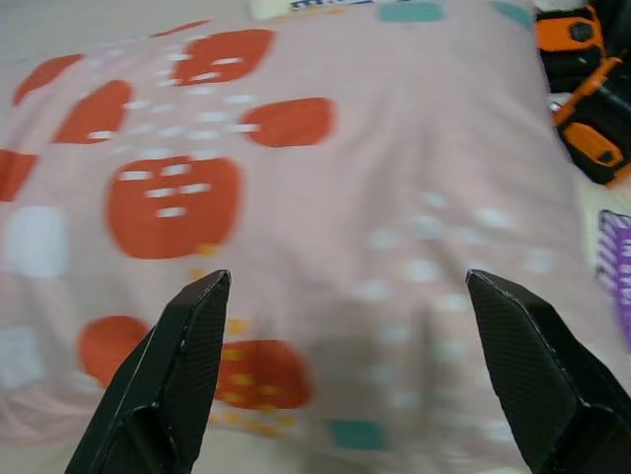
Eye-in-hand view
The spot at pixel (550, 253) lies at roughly 6.5 inches from the camera.
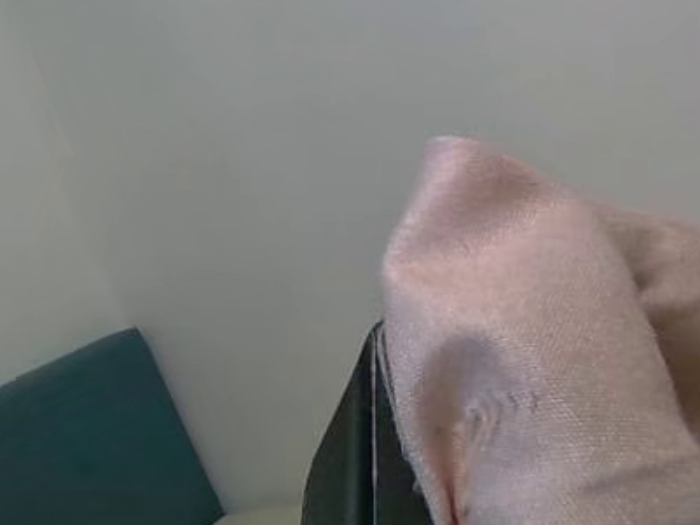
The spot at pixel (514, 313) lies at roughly 2.7 inches from the camera.
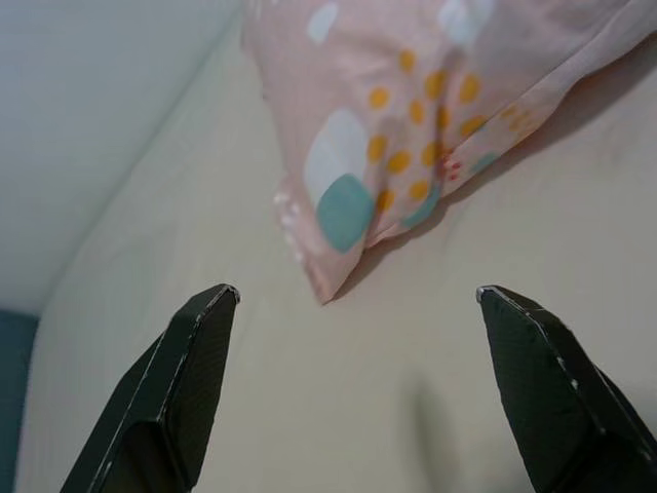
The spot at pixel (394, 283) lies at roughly 11.7 inches from the camera.
